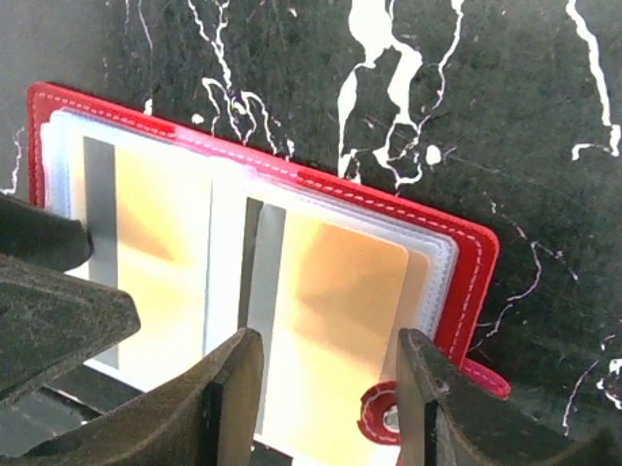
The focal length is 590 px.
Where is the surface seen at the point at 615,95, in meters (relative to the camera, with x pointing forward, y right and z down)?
(0.127, 0.068, -0.031)

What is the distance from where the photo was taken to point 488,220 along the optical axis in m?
0.15

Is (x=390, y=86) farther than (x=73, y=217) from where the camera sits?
No

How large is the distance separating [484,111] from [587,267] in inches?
1.83

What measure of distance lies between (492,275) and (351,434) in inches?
2.76

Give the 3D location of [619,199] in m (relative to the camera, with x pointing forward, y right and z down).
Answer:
(0.133, 0.073, -0.008)

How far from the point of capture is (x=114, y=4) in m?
0.18

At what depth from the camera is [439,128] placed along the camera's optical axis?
0.484 ft

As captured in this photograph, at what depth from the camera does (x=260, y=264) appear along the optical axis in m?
0.18

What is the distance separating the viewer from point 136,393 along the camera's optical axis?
0.788 feet

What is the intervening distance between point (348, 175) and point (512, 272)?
0.05m

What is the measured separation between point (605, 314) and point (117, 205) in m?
0.15

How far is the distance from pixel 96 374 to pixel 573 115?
0.21 m

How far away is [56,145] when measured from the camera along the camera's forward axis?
0.20 metres

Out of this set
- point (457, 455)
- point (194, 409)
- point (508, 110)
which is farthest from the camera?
point (508, 110)

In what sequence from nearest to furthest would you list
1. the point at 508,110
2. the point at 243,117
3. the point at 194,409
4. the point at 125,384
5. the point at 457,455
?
the point at 457,455, the point at 194,409, the point at 508,110, the point at 243,117, the point at 125,384

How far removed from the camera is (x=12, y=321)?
5.65 inches

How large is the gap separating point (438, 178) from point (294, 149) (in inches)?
1.65

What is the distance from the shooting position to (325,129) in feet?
0.53

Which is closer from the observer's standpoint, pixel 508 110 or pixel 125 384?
pixel 508 110

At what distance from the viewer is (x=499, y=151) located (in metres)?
0.14

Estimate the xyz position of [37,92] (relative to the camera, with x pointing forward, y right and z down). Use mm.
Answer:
(203, -89, -46)

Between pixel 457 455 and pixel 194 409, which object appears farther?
pixel 194 409
